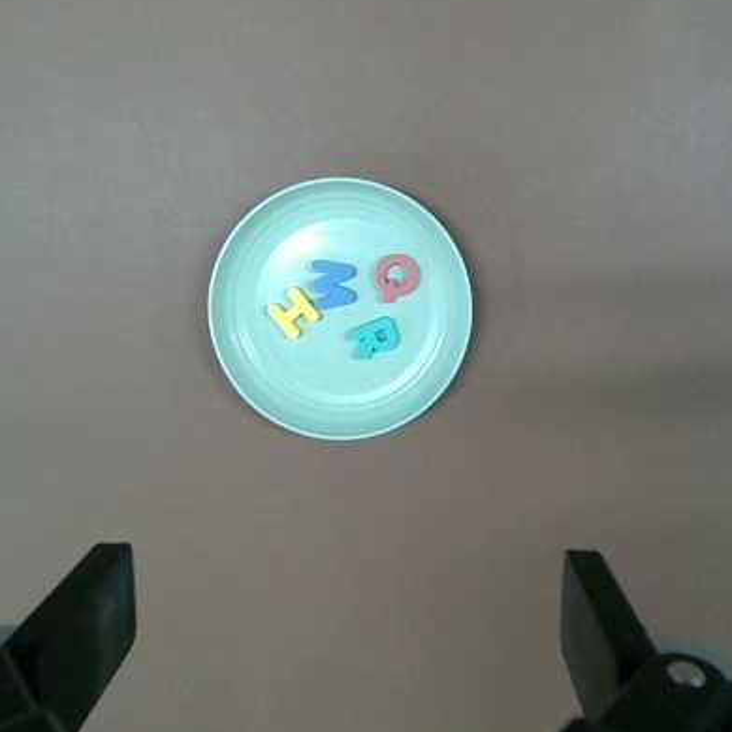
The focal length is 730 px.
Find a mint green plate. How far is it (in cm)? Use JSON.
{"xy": [311, 382], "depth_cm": 57.5}
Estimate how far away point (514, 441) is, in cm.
58.9
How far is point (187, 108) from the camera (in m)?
0.557
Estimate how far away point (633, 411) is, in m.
0.586
